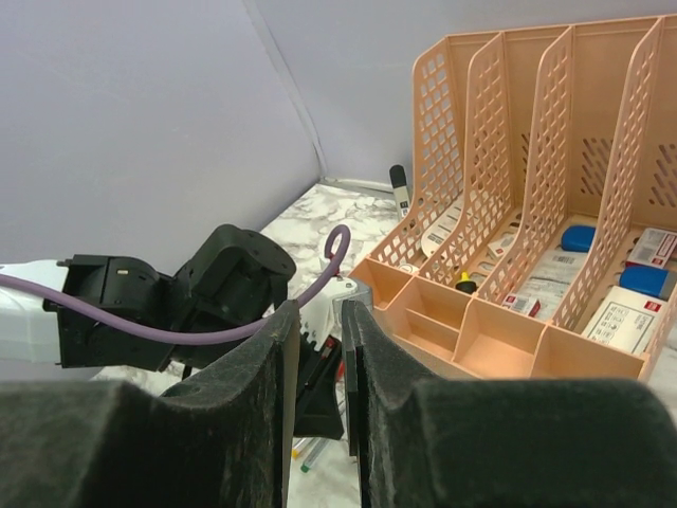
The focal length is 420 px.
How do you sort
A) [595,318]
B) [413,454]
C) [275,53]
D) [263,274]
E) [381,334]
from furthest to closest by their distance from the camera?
[275,53]
[595,318]
[263,274]
[381,334]
[413,454]

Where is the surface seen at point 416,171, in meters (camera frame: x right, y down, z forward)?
(0.106, -0.117, 0.583)

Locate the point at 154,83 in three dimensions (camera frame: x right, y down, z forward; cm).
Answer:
(-30.8, -28.7, 68.5)

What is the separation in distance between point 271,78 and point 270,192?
0.228 m

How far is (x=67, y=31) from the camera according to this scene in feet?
1.929

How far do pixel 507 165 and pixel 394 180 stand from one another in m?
0.206

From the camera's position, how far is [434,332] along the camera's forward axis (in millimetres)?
499

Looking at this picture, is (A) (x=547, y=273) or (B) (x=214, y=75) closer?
(A) (x=547, y=273)

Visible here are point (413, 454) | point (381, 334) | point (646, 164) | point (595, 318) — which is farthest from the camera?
point (646, 164)

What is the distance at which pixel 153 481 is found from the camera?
0.127 feet

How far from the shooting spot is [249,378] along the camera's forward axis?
0.079m

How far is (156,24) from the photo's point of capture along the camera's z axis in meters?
0.664

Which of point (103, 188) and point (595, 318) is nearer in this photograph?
point (595, 318)

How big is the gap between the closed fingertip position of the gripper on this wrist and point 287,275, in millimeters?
182

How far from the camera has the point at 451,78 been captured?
1.901 ft

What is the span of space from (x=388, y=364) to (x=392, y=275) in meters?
0.459

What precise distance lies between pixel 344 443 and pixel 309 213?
499mm

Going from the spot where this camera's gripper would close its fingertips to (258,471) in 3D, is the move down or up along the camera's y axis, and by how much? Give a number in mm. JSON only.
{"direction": "down", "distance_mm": 19}

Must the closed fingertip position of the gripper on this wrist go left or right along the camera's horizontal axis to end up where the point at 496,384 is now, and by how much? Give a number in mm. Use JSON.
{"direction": "right", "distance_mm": 20}

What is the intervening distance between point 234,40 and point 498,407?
0.858 metres

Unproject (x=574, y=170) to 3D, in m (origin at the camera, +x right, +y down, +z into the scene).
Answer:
(0.314, -0.114, 0.553)

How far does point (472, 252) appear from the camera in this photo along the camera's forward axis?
59.9cm

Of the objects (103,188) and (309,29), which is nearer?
(103,188)

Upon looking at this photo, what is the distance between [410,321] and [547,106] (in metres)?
0.291

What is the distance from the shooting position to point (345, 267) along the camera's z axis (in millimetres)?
699

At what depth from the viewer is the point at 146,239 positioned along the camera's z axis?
745mm

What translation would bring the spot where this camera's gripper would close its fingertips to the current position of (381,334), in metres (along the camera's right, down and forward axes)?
(0.017, 0.002, -0.044)
